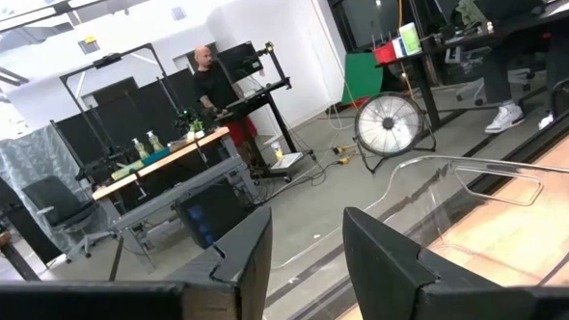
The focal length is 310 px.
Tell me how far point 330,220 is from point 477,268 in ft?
6.965

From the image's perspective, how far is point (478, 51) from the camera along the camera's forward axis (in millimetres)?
3140

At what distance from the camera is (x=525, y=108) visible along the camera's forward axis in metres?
2.845

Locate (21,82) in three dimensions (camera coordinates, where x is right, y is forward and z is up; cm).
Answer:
(-354.2, 414.8, 104.5)

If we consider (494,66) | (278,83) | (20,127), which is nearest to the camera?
(494,66)

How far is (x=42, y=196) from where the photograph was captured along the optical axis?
3790mm

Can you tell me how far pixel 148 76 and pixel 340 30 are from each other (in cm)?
331.1

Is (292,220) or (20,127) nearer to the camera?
(292,220)

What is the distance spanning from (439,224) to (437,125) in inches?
128.59

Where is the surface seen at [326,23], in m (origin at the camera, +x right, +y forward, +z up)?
(0.693, 5.229, 2.264)

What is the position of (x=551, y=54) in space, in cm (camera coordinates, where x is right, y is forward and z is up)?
(198.0, 233.5, 78.4)

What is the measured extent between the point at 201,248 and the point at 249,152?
4.111ft

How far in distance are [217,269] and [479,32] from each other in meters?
2.799

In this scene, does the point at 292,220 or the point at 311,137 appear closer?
the point at 292,220

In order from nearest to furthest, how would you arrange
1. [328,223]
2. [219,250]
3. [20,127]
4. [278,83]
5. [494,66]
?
[219,250]
[328,223]
[494,66]
[278,83]
[20,127]

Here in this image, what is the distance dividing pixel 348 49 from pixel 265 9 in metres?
1.522

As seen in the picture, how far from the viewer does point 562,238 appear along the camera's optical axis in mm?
300

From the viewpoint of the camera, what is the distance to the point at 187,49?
4787 mm

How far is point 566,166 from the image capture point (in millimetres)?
390

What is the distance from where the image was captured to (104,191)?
8.482ft

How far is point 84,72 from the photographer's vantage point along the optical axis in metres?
3.109

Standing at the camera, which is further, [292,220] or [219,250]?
[292,220]

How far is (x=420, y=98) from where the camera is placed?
361.1 centimetres
